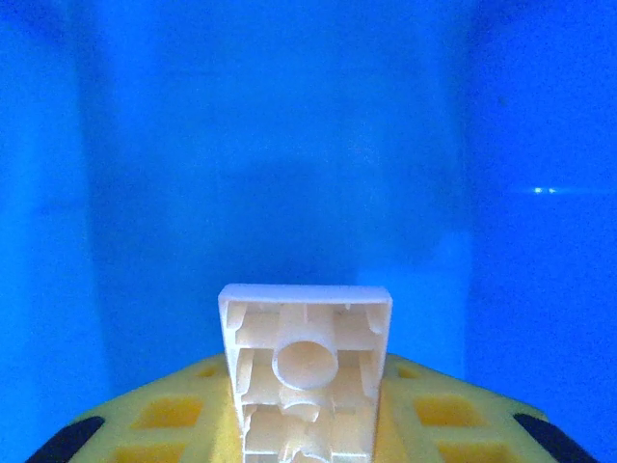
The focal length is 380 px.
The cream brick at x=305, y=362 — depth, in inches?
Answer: 3 inches
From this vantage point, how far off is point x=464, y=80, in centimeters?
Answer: 12 centimeters
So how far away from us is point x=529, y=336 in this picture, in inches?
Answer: 4 inches
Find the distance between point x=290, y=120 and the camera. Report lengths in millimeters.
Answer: 121 millimeters
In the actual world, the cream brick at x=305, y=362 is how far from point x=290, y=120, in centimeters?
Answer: 8 centimeters
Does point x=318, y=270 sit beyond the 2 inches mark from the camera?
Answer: yes
